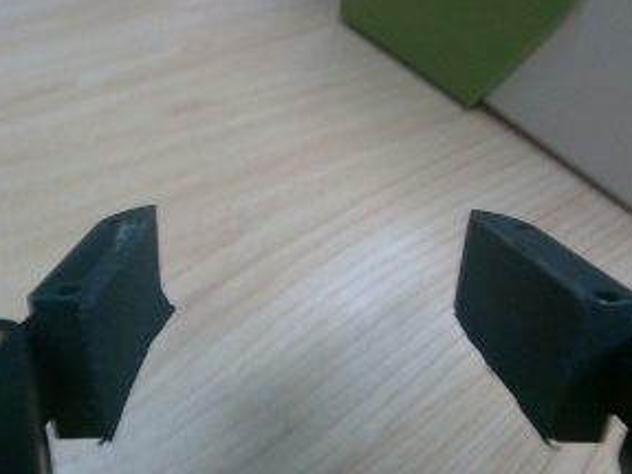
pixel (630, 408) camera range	7.3 cm
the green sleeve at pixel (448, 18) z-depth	24.1 cm
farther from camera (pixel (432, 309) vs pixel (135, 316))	Pixel (432, 309)
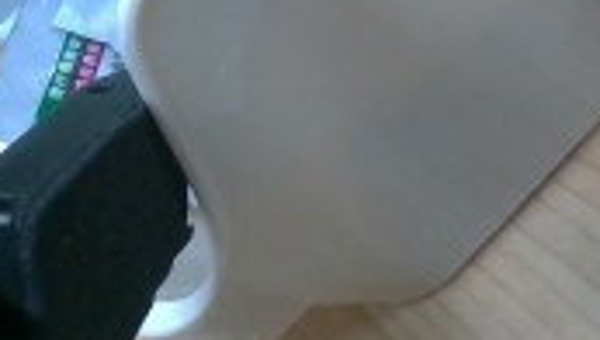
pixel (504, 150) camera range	14.7 cm
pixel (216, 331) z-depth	10.8 cm
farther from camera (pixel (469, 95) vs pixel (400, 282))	Pixel (400, 282)
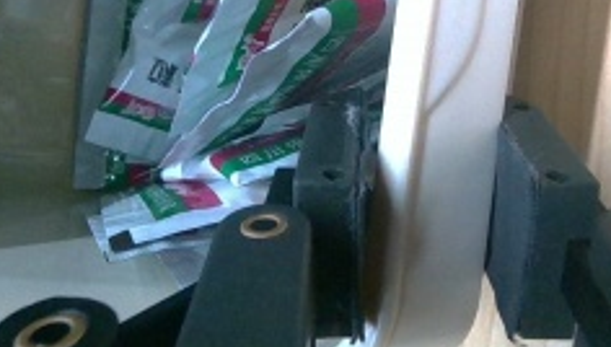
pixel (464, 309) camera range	9.1 cm
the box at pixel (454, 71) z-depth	8.6 cm
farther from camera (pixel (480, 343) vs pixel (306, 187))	Pixel (480, 343)
